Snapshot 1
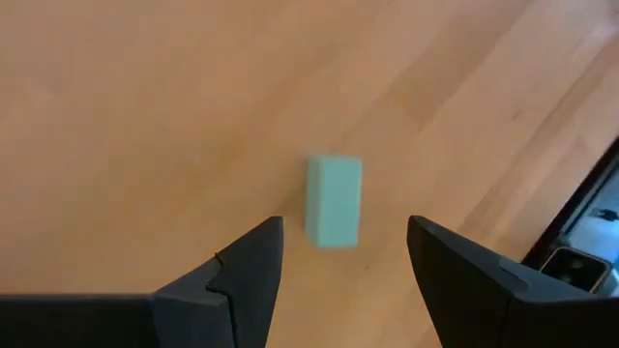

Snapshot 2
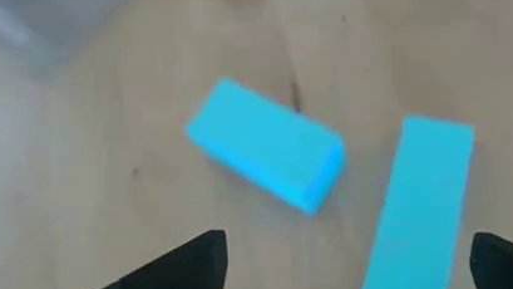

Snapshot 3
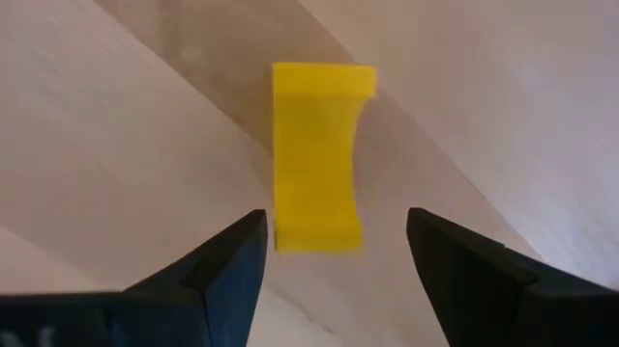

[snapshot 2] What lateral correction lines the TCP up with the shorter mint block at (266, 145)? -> 29 millimeters to the left
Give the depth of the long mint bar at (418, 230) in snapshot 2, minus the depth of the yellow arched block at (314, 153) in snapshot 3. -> 62 millimeters
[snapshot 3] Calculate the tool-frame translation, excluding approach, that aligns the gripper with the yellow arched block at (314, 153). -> 8 millimeters to the left / 25 millimeters up
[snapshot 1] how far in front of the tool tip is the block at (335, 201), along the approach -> 107 millimeters
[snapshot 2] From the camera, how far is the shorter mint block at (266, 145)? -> 177 millimeters
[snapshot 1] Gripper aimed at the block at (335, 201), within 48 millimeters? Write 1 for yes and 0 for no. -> 1
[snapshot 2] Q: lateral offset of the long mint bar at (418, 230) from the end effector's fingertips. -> 34 millimeters to the right
